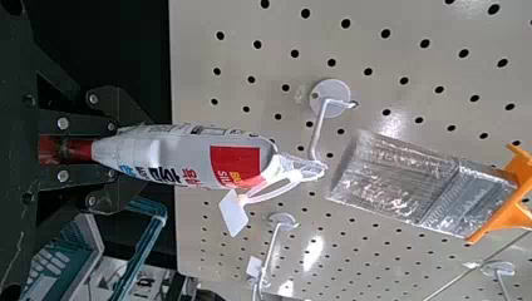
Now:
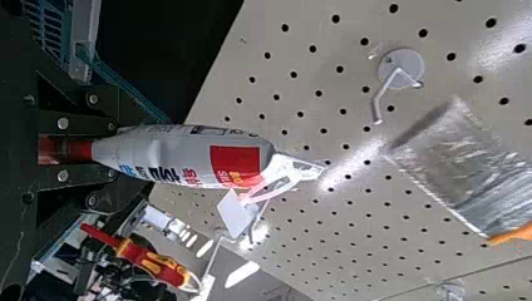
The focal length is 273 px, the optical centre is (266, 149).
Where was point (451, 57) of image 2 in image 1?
[368, 71]
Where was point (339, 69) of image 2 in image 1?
[277, 117]
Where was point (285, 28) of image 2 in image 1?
[216, 101]
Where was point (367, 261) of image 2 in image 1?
[399, 265]
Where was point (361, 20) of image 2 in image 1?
[274, 73]
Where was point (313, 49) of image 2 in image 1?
[247, 109]
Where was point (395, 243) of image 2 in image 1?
[415, 243]
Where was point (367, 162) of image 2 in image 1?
hidden
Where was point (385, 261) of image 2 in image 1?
[417, 260]
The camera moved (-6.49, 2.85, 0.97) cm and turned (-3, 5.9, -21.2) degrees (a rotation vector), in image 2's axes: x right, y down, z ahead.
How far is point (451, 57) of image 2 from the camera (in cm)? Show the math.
In image 1: (368, 71)
Lens distortion: small
With the camera's turn undone = (368, 71) rotated by (3, -5.9, 21.2) degrees = (362, 95)
Disparity in x = 362 - 451 = -89 px
Pixels from centre = 362 - 266 = 96 px
Depth = (focal length * move right - pixels from centre * move ahead) / disparity = (273 * (-6.49) - 96 * 0.97) / (-89) = (-1771.77 - 93.12) / (-89) = -1864.89 / (-89) = 21.0 cm
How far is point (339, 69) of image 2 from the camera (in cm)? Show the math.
In image 1: (277, 117)
Lens distortion: small
With the camera's turn undone = (277, 117) rotated by (3, -5.9, 21.2) degrees = (263, 104)
Disparity in x = 263 - 339 = -76 px
Pixels from centre = 263 - 266 = -3 px
Depth = (focal length * move right - pixels from centre * move ahead) / disparity = (273 * (-6.49) - (-3) * 0.97) / (-76) = (-1771.77 - (-2.91)) / (-76) = -1768.86 / (-76) = 23.3 cm
